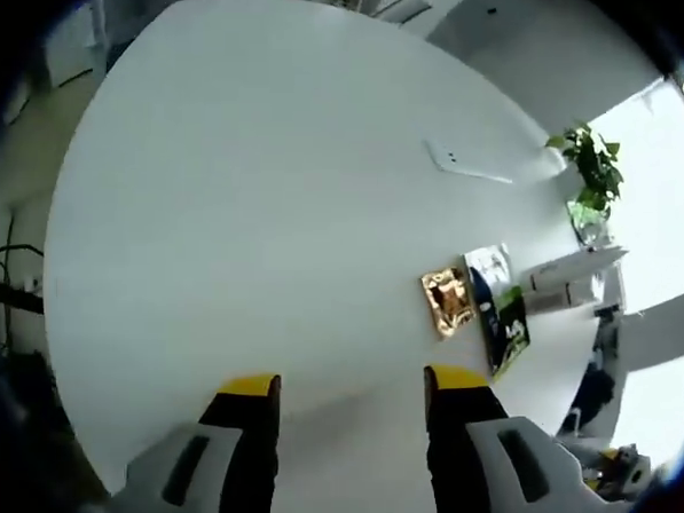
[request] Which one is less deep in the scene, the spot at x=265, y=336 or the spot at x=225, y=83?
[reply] the spot at x=265, y=336
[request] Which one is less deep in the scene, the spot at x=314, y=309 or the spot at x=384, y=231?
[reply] the spot at x=314, y=309
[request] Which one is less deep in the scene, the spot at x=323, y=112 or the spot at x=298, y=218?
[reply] the spot at x=298, y=218
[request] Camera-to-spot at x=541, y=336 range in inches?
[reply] 11.1 inches
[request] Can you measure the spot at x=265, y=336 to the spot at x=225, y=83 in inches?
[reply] 10.0 inches
